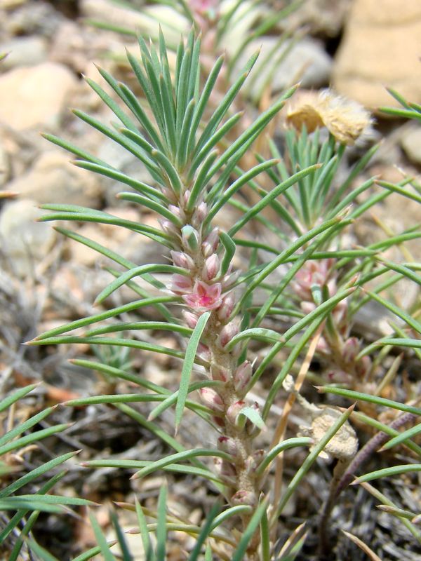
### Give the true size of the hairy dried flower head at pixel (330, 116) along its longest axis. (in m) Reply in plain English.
Around 0.014 m, longest side.

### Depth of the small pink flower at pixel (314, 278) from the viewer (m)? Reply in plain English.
Its depth is about 0.142 m.

